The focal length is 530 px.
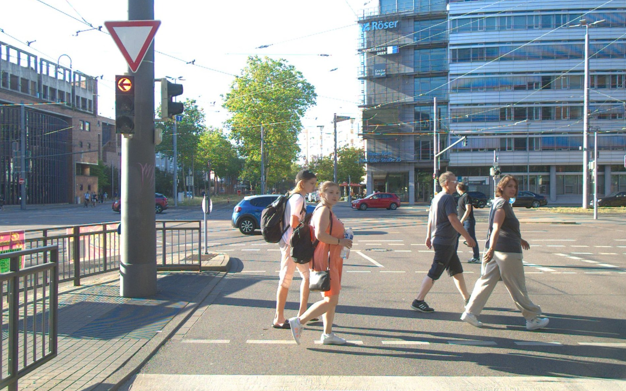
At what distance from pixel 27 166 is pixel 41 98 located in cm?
1973

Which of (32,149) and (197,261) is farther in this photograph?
(32,149)

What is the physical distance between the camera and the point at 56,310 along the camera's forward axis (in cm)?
431

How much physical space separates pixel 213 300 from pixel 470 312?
3.65 m

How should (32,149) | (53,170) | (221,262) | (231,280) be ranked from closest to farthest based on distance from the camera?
(231,280)
(221,262)
(32,149)
(53,170)

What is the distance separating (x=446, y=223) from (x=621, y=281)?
477 centimetres

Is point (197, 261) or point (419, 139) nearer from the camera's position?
point (197, 261)

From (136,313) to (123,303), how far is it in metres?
0.88

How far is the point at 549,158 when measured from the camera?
195 feet

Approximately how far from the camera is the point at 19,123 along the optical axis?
67417 millimetres

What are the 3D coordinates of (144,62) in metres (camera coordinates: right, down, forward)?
(-2.50, -1.89, 7.98)

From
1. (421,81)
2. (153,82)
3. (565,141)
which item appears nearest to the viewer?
(153,82)

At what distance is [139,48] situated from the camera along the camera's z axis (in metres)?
7.85

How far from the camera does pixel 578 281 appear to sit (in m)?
9.71

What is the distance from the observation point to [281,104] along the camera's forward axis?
67926 mm

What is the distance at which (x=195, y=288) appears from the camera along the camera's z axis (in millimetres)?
8694

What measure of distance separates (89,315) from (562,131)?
61.6 meters

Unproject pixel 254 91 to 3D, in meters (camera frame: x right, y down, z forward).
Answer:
(-7.21, -12.19, 65.69)

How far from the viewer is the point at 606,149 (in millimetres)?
59347

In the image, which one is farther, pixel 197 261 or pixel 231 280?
pixel 197 261

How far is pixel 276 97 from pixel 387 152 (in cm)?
1486

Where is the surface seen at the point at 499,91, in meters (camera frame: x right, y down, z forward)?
(21.08, -11.15, 60.05)

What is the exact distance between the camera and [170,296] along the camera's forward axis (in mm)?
8019
